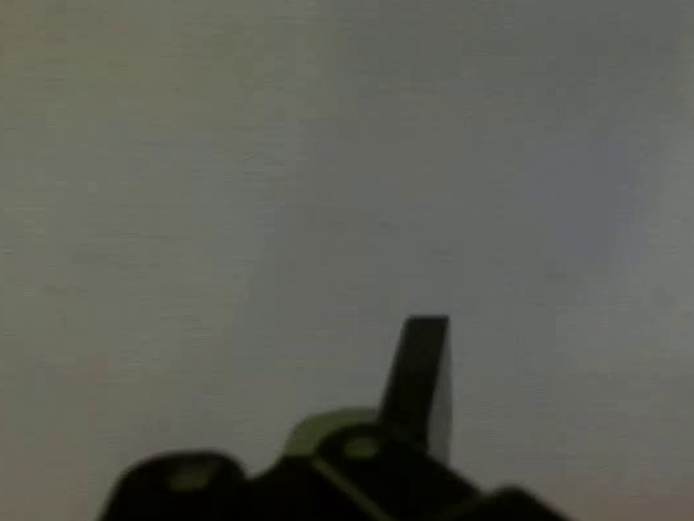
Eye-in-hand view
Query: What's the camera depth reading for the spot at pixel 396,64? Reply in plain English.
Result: Looking through the camera, the spot at pixel 396,64 is about 34.7 cm away.
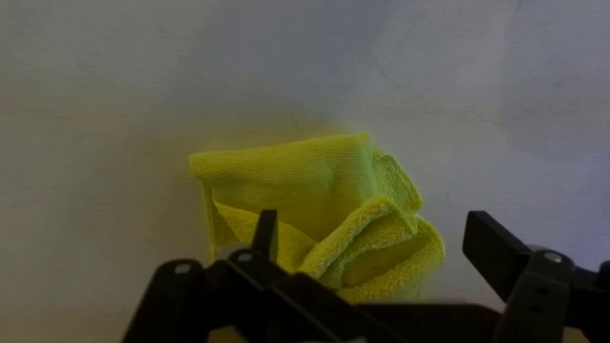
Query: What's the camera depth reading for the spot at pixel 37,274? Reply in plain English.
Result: Looking through the camera, the spot at pixel 37,274 is about 32.5 cm away.
